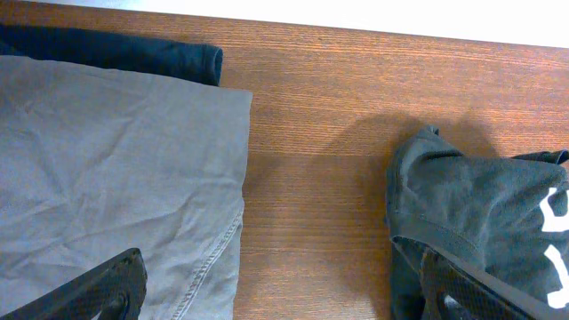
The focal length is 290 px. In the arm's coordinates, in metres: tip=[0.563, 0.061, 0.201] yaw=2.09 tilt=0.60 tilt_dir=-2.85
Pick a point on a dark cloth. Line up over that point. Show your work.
Dark cloth: at (468, 203)
Spot straight below the gripper: (254, 217)
Offset right in the image ~ 0.193 m
Offset up in the image ~ 0.016 m
Image right, in the arm's axes = (cos(yaw), sin(yaw)) = (cos(2.09), sin(2.09)) = (-0.496, 0.868)
Image up, in the arm's axes = (-sin(yaw), cos(yaw)) = (-0.868, -0.496)
Move = offset right * image right + offset up * image up = 0.193 * (-0.496, 0.868) + 0.016 * (-0.868, -0.496) = (-0.110, 0.160) m
Target = tip + move = (0.563, 0.061) + (-0.110, 0.160) = (0.453, 0.221) m
Length of the move = sqrt((-0.110)**2 + 0.160**2) = 0.194 m
Lined up already (within 0.02 m)? 0.194 >= 0.02, so no
